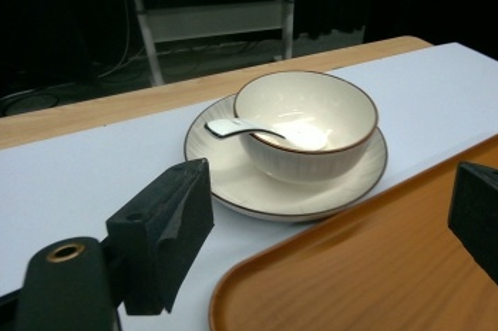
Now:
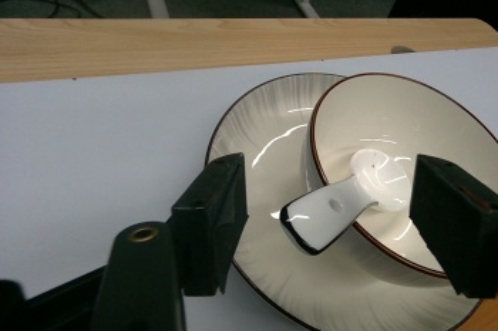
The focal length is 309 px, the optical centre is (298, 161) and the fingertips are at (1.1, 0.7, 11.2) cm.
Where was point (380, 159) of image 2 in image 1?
[298, 125]
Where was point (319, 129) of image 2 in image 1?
[242, 114]
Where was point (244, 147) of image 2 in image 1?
[205, 152]
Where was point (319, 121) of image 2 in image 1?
[240, 109]
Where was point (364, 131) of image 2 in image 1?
[278, 110]
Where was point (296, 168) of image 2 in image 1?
[242, 151]
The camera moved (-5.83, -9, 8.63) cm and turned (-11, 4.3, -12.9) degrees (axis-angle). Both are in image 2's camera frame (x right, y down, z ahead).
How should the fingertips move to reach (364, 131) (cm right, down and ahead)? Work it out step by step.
Match in image 1: (278, 110)
Lens distortion: small
With the camera's turn undone = (278, 110) rotated by (11, -4.3, 12.9) degrees = (273, 40)
Disparity in x = 273 - 364 = -91 px
Pixels from centre = 273 - 298 = -25 px
Depth = (focal length * move right - pixels from centre * move ahead) / disparity = (309 * (-5.83) - (-25) * 8.63) / (-91) = (-1801.47 - (-215.75)) / (-91) = -1585.72 / (-91) = 17.4 cm
Right of the camera = (x - centre x) * depth / focal length = (364 - 298) * 17.4 / 309 = 3.7 cm
Down from the camera = (y - centre y) * depth / focal length = (131 - 161) * 17.4 / 309 = -1.7 cm
Offset = (right, down, depth) - fingertips = (3.7, -1.7, 17.4) - (1.1, 0.7, 11.2) = (2.6, -2.4, 6.2) cm
Between the fingers? no
